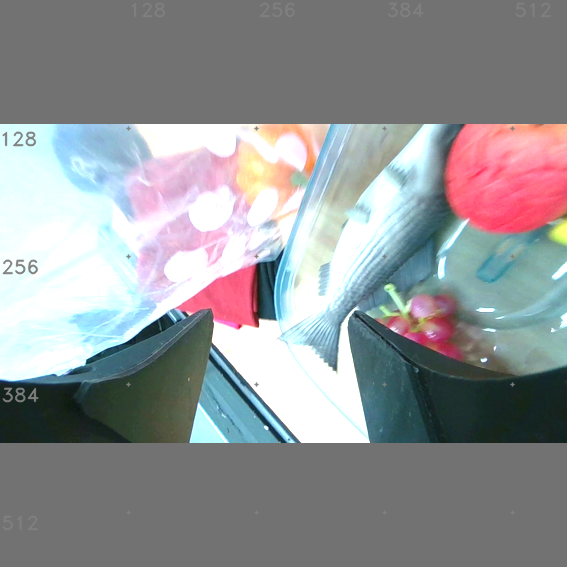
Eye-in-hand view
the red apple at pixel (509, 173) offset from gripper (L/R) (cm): right 11
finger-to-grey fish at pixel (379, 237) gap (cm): 11
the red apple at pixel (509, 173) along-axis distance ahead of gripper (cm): 5
